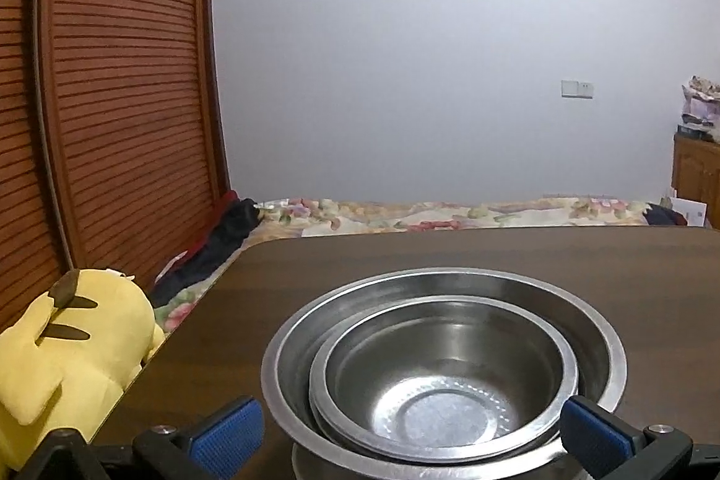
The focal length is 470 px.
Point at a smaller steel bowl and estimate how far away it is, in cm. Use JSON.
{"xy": [440, 377], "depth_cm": 25.8}
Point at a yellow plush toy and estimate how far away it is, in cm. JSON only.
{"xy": [62, 366], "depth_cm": 52.5}
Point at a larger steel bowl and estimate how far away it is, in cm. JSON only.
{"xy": [288, 357], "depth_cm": 22.6}
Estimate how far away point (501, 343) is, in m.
0.25
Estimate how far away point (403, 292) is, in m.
0.27
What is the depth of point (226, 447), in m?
0.11
